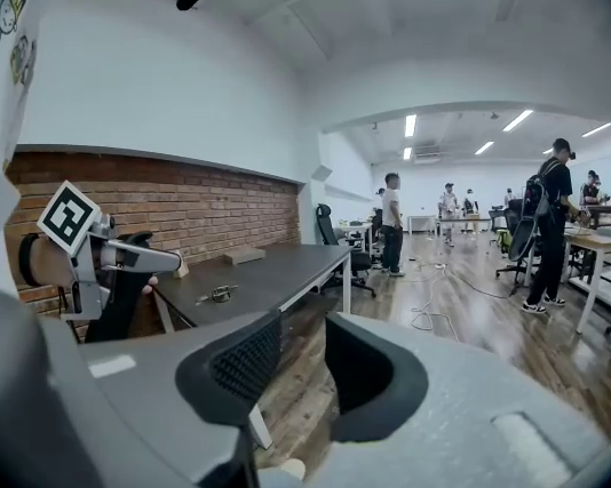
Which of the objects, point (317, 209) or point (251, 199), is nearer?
point (251, 199)

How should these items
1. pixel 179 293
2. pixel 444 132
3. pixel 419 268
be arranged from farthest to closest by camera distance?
1. pixel 444 132
2. pixel 419 268
3. pixel 179 293

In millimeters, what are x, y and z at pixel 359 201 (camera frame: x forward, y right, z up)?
(4594, 1515, 1163)

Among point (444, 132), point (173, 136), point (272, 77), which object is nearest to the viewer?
point (173, 136)

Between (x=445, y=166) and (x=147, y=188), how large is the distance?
6457 mm

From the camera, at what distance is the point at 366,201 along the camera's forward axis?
491.8cm

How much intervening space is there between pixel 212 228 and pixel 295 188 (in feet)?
3.921

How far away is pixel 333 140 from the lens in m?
2.779

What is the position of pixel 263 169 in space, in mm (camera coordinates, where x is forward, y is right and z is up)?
(1372, -358, 632)

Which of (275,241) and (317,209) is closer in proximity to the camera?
(275,241)

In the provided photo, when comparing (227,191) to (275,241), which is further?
(275,241)

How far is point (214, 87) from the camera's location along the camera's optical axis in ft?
2.760

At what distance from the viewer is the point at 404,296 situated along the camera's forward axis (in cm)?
181.0

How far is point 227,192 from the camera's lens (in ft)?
4.001

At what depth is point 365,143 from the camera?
157.82 inches

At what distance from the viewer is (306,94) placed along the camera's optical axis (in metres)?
1.796

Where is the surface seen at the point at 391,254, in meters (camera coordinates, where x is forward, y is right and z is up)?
(2.444, 1.289, -0.168)

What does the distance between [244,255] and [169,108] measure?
99.3 centimetres

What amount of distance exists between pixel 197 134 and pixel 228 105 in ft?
1.252

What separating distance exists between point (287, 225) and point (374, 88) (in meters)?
1.845

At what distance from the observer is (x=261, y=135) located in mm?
1304

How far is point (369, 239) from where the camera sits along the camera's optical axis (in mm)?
3157

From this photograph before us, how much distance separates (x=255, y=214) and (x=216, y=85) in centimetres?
108.4
